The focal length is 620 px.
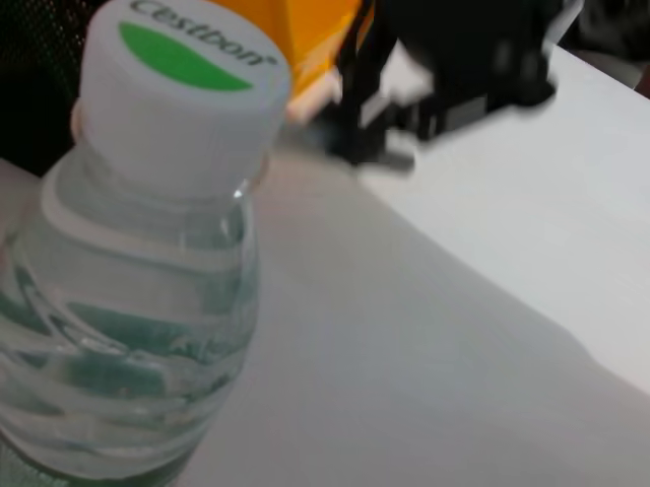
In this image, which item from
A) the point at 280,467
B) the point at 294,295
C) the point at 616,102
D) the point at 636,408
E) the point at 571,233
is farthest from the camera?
the point at 616,102

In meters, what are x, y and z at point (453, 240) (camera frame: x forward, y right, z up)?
(0.386, 0.084, 0.003)

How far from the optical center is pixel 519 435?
0.30m

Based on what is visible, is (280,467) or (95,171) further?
(280,467)

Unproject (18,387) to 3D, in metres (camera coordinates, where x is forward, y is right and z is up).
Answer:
(0.125, -0.060, -0.028)

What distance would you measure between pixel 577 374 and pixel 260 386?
0.19 metres

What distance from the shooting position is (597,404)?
33.8 centimetres

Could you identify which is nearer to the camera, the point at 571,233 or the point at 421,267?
the point at 421,267

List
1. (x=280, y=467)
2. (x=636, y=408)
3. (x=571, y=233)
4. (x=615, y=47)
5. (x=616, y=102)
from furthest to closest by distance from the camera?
(x=615, y=47) → (x=616, y=102) → (x=571, y=233) → (x=636, y=408) → (x=280, y=467)

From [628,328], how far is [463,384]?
0.15 m

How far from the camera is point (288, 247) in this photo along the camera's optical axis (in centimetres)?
32.9

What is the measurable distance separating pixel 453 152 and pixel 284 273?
0.20 metres

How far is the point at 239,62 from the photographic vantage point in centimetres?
9.4

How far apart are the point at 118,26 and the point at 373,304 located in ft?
0.82

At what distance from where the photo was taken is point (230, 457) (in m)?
0.24

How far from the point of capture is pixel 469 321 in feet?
1.13

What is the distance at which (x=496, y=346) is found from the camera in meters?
0.34

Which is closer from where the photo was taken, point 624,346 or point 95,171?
point 95,171

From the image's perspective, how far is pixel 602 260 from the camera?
1.424 ft

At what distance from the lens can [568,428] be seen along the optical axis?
31.8 cm

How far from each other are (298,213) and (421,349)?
0.333 ft

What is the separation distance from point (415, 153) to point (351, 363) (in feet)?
0.63

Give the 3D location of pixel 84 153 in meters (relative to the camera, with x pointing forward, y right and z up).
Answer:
(0.101, -0.038, 0.015)
